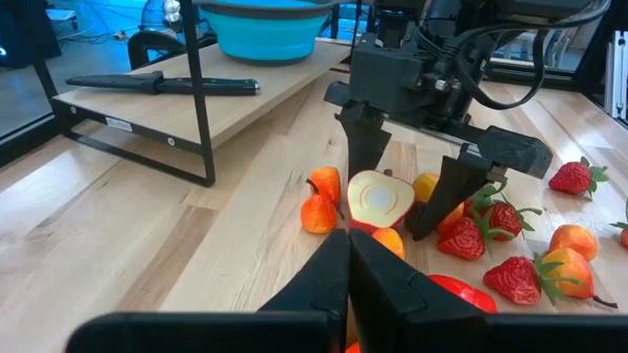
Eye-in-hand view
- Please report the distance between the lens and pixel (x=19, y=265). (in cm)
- 24.4 cm.
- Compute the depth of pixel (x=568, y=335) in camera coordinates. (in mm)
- 34 mm.
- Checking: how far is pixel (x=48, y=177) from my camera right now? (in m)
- 0.330 m.
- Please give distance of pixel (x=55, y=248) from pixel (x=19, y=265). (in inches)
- 0.9 in.
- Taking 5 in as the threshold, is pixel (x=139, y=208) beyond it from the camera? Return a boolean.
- True
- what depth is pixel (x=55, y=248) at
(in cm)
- 25.9 cm.
